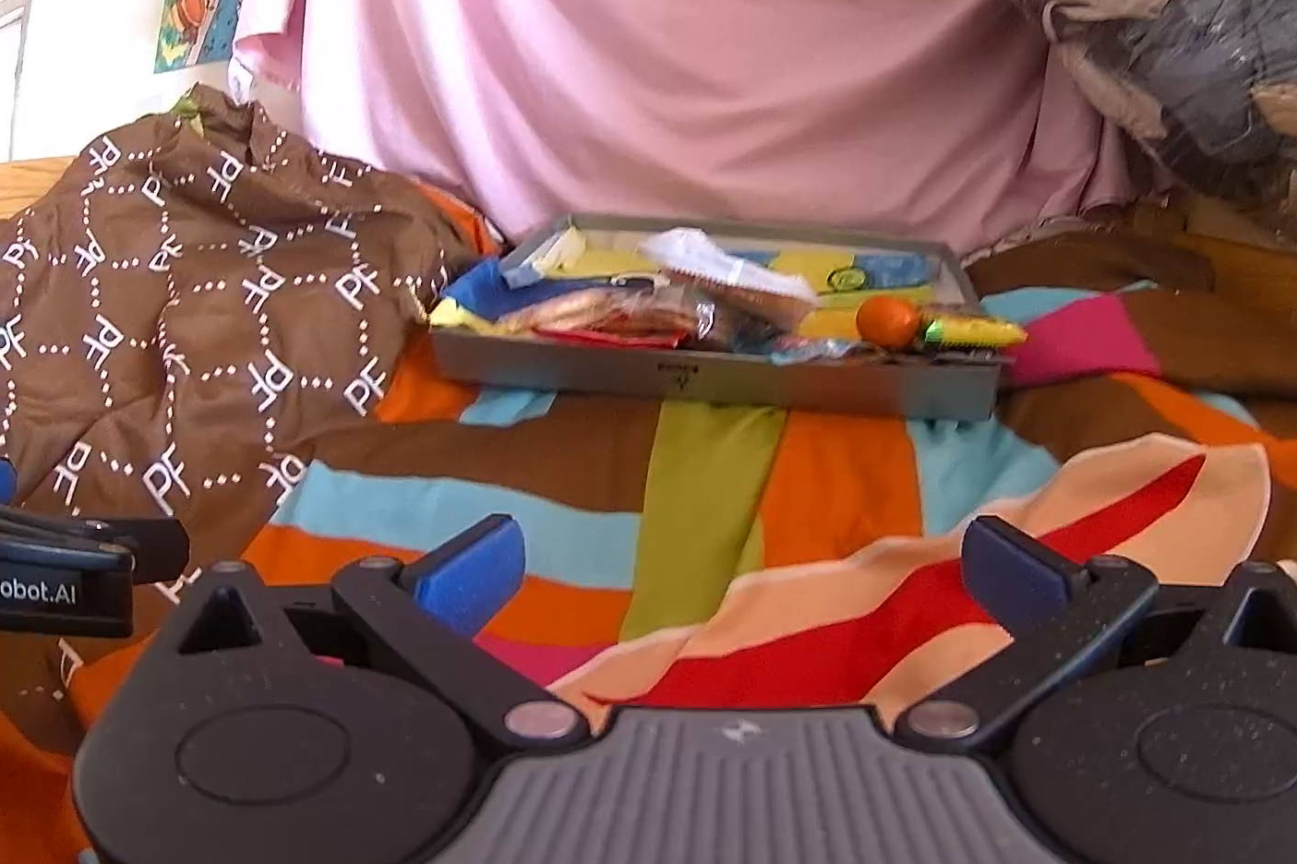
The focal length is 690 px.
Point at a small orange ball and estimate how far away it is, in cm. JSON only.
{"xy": [887, 320], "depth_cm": 37.1}
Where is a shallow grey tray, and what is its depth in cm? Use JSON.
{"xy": [710, 376], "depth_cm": 38.0}
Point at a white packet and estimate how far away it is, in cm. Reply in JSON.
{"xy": [728, 270], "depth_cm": 36.6}
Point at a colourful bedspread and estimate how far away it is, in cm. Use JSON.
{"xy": [738, 482], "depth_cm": 34.4}
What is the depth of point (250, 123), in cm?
47.3
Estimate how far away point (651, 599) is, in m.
0.295
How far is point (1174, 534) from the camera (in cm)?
23.4
